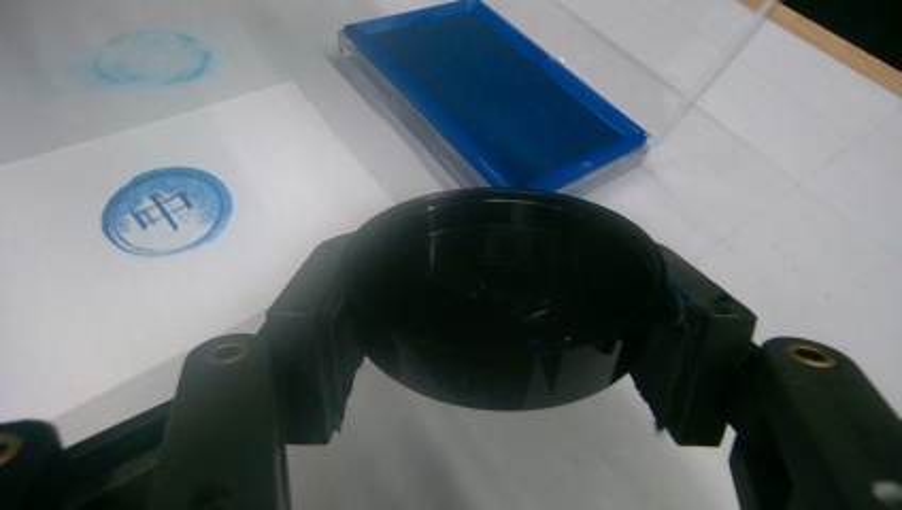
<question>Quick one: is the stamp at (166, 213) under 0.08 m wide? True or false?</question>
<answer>true</answer>
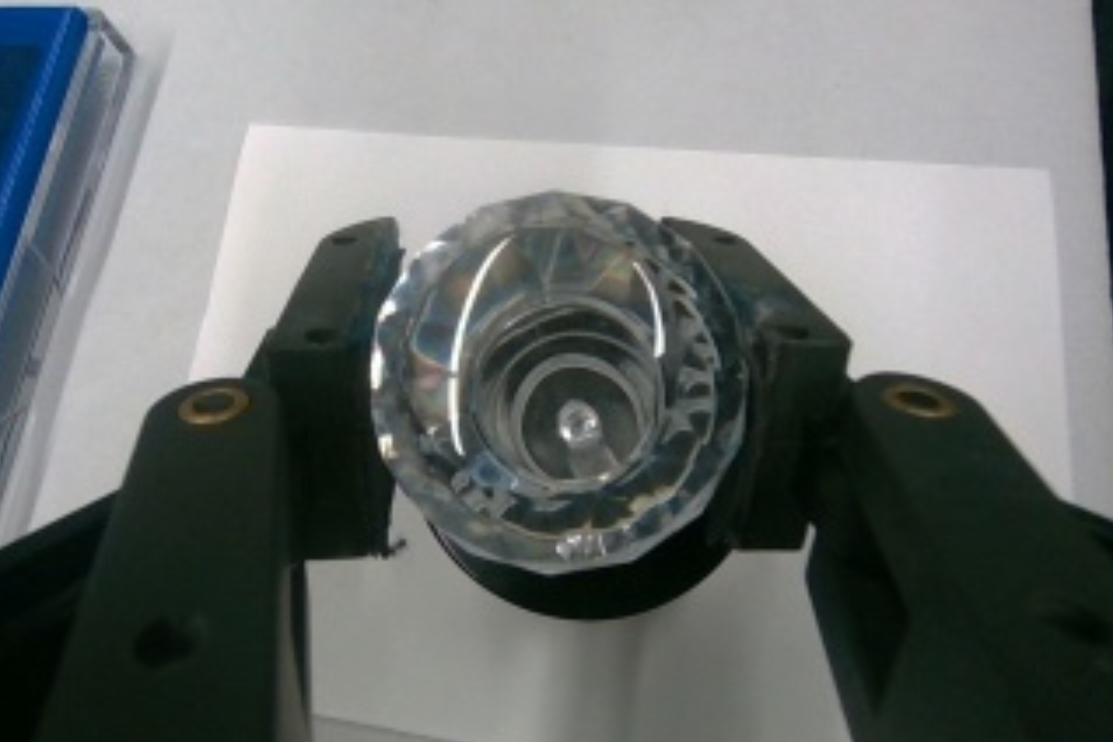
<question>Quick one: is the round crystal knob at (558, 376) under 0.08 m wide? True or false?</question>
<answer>true</answer>
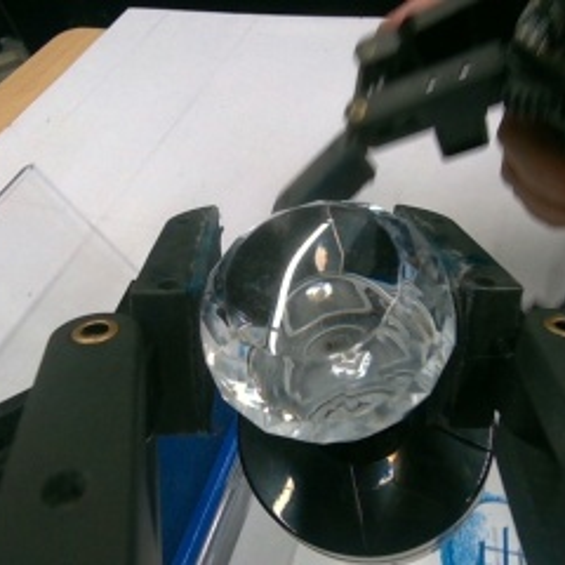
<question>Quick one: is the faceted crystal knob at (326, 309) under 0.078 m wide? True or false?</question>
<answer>true</answer>
